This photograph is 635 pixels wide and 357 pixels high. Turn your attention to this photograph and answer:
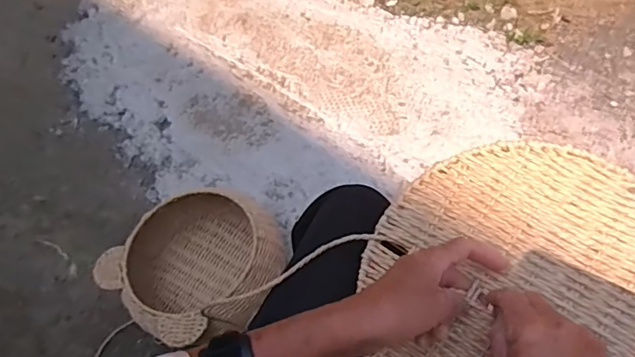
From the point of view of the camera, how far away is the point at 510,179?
442 millimetres

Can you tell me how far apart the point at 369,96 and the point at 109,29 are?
0.821 m

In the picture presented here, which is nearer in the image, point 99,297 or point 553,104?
point 99,297

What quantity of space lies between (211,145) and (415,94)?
539 mm

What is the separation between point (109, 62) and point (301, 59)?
21.21 inches

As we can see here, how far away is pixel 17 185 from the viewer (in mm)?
1234

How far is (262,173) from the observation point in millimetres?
1199

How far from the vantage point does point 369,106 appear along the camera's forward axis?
1.310m

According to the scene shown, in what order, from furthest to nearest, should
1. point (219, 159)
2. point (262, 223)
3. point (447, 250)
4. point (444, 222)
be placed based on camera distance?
1. point (219, 159)
2. point (262, 223)
3. point (444, 222)
4. point (447, 250)

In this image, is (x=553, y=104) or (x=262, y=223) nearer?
(x=262, y=223)

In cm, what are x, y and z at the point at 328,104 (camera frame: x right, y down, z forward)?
(3.2, -19.0, 132.7)

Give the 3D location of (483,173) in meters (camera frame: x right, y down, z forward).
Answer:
(0.154, -0.005, 0.453)

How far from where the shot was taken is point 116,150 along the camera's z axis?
1.298 meters

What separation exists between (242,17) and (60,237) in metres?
0.824

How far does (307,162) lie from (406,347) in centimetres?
80.2

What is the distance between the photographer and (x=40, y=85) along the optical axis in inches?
60.16

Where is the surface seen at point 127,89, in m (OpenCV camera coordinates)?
(-0.502, -0.233, 1.416)

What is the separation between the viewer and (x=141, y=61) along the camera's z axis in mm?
1484

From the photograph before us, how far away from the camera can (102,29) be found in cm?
158.7

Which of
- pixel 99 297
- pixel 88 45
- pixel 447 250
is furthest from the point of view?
pixel 88 45

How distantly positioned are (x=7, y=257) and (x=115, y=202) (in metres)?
0.255

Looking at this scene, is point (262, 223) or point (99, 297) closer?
point (262, 223)

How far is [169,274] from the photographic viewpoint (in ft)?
3.447
